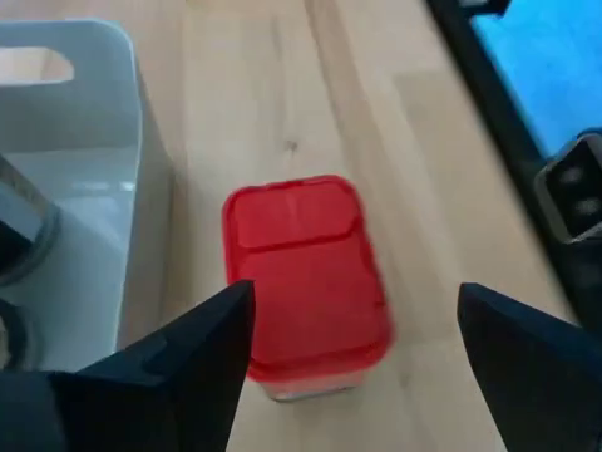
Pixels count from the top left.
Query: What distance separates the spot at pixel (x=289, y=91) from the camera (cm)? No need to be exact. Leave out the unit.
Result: 27
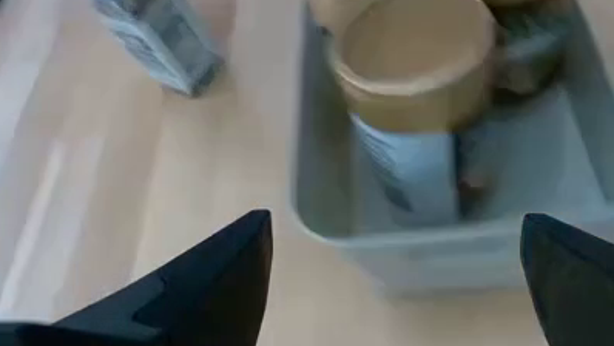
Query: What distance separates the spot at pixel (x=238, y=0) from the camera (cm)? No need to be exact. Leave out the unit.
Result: 42
